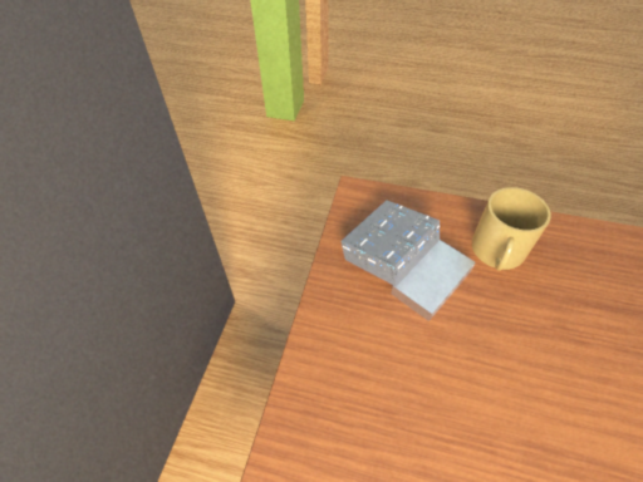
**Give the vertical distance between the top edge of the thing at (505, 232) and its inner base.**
approximately 3.8 in

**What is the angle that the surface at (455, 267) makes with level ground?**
approximately 0 deg

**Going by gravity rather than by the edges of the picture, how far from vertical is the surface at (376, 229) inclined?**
approximately 75 deg

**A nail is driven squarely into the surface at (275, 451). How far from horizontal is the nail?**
approximately 90 deg

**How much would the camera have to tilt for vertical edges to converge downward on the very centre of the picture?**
approximately 37 deg

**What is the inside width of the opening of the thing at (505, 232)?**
approximately 3.3 in

